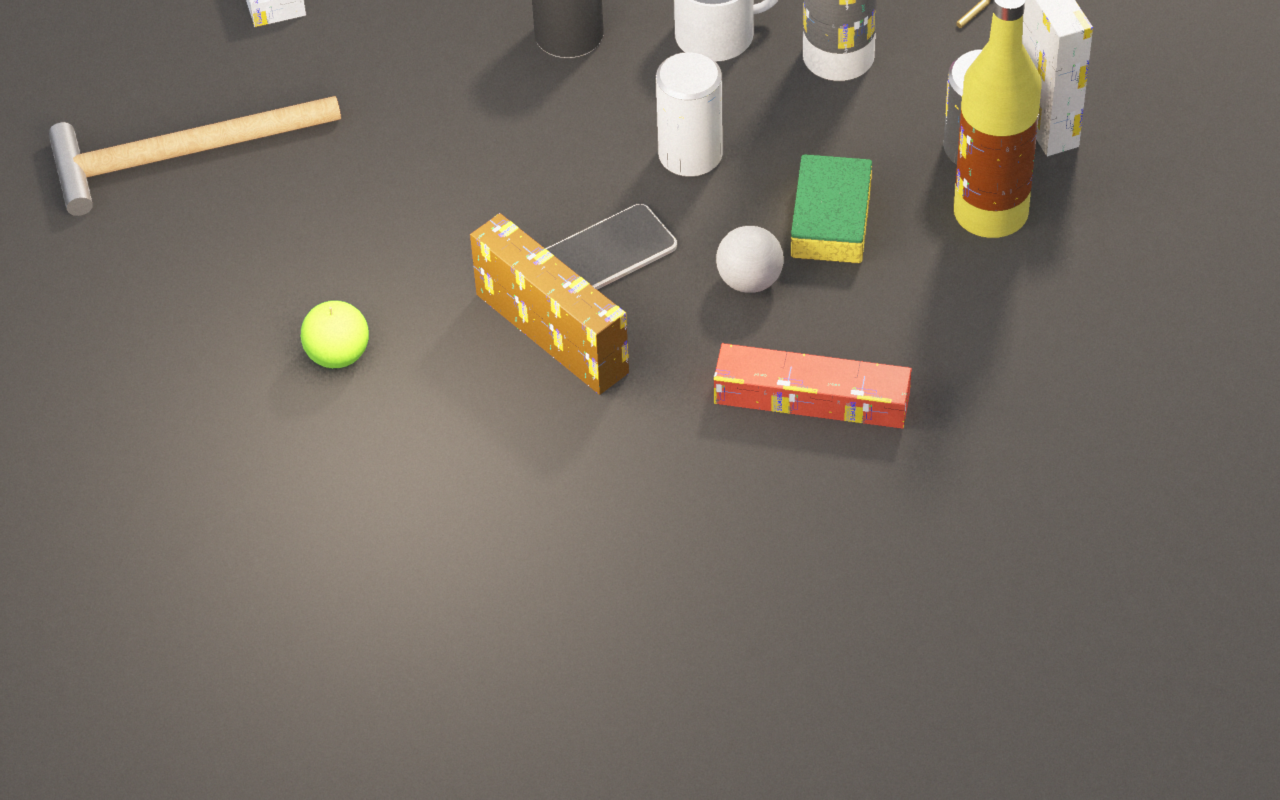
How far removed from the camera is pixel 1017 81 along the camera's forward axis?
306.6 cm

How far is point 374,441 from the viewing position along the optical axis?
3.084 m

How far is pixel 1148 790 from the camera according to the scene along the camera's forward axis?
9.245 feet

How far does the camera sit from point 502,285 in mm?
3135

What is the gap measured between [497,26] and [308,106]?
9.35 inches

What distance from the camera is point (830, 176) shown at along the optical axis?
323.2 cm

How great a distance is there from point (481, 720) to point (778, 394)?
1.462 feet

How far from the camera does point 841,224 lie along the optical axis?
10.472ft

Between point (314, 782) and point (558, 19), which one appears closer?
point (314, 782)

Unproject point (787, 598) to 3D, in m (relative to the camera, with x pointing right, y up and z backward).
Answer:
(0.137, -0.184, -2.956)

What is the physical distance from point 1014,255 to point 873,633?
1.586ft

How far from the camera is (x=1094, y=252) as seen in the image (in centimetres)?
320.8

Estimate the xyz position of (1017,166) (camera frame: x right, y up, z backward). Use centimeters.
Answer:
(37.3, 23.0, -314.7)

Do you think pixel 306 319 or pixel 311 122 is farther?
pixel 311 122

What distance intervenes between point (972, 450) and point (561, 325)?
41.4 centimetres

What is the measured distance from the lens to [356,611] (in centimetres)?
296.1
